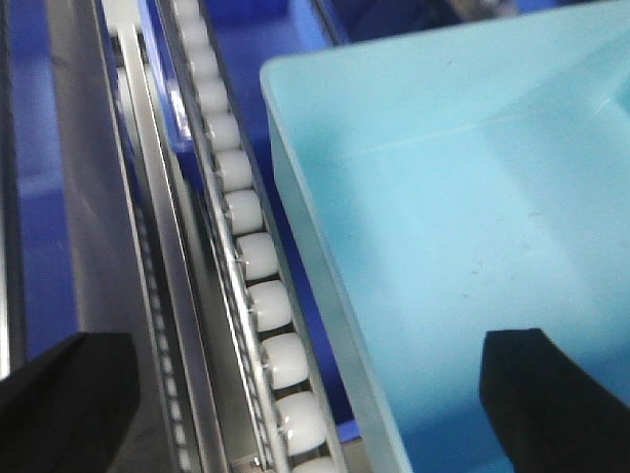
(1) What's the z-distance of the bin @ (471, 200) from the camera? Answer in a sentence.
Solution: The distance from the camera to the bin @ (471, 200) is 35.2 cm.
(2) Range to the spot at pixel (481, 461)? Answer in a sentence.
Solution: The estimated depth of the spot at pixel (481, 461) from the camera is 28.7 cm.
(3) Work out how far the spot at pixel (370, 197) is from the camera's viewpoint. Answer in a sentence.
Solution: The z-distance from the camera to the spot at pixel (370, 197) is 34.4 cm.
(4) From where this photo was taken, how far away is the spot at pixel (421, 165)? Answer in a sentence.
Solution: The distance from the camera to the spot at pixel (421, 165) is 36.0 cm.
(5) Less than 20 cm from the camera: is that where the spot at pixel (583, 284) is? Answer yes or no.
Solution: no
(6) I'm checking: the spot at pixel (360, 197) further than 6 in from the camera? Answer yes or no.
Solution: yes
